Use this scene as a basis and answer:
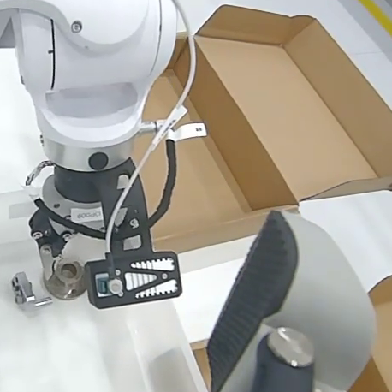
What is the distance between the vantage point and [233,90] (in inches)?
24.39

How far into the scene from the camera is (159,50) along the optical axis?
0.257 metres

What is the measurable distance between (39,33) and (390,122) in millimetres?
585

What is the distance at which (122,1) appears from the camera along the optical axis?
0.744 feet

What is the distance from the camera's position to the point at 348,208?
1.401 m

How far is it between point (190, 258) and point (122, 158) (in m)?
0.239

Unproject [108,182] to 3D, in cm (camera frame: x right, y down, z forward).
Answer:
(-6.7, -0.8, 31.6)

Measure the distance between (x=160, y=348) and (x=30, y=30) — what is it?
32.5cm

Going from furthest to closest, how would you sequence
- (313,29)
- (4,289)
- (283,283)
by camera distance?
(313,29), (4,289), (283,283)

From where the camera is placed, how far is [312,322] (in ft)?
0.291

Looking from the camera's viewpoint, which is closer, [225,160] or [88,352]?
[88,352]

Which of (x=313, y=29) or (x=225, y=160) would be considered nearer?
(x=225, y=160)

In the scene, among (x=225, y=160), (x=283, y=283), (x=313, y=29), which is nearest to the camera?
(x=283, y=283)

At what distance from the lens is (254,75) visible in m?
0.674

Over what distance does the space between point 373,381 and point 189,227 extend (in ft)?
0.814

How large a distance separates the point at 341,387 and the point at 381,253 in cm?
136.1

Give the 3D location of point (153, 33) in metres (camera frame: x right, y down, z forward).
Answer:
(-0.025, -0.095, 0.247)

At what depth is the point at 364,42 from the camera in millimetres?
1907

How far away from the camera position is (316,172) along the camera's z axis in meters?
0.615

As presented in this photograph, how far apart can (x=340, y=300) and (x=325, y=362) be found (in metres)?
0.012

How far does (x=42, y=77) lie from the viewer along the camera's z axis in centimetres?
24.1

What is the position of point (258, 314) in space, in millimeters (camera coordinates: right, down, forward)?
(12, 25, 93)
